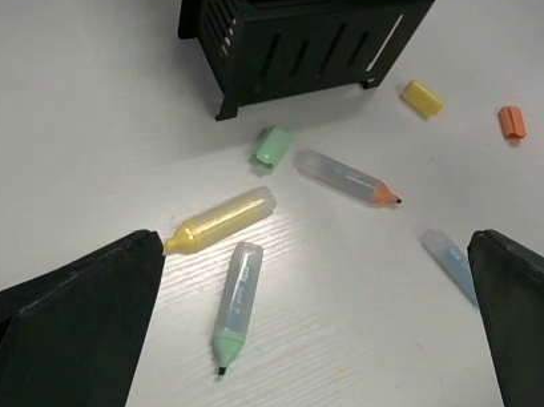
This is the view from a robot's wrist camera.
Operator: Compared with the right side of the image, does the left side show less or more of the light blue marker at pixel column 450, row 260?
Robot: Less.
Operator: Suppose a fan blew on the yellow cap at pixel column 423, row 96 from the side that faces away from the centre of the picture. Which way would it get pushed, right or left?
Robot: Left.
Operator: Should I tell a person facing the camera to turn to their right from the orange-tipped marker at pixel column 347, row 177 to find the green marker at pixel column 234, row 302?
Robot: Yes.
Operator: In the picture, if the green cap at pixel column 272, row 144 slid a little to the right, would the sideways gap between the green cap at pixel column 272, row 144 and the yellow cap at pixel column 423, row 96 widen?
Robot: No.
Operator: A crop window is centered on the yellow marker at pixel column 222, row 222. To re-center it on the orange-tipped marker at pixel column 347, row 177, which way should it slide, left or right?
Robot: Right.
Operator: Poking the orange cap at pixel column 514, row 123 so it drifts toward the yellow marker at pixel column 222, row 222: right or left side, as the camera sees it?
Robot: Right.
